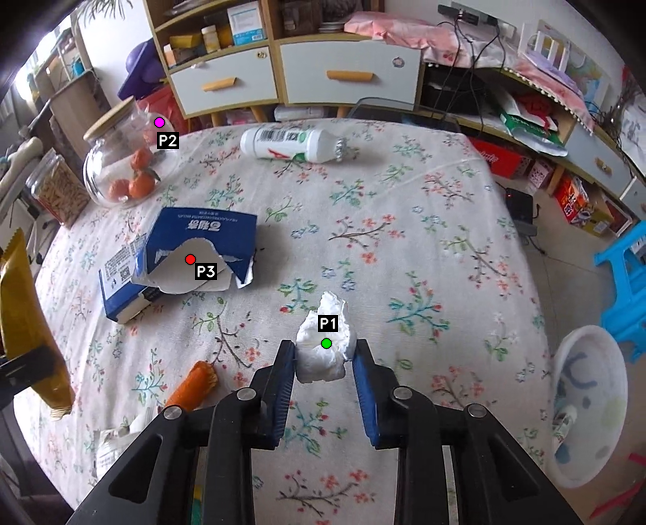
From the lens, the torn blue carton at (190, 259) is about 168 mm away.
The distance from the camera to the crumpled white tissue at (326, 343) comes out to 123 mm.
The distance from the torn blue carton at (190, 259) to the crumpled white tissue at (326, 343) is 122 mm.
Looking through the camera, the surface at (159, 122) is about 213 mm away.
